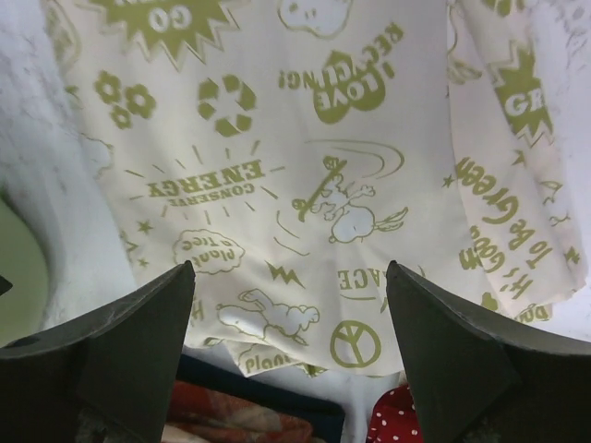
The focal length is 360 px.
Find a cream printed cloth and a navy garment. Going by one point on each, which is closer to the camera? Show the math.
Cream printed cloth: pixel (290, 147), depth ≈ 18.7 cm
Navy garment: pixel (323, 414), depth ≈ 27.2 cm
Depths: 18.7 < 27.2
Answer: cream printed cloth
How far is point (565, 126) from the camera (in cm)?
18.6
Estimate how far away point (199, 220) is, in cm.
22.0
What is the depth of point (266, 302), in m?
0.225
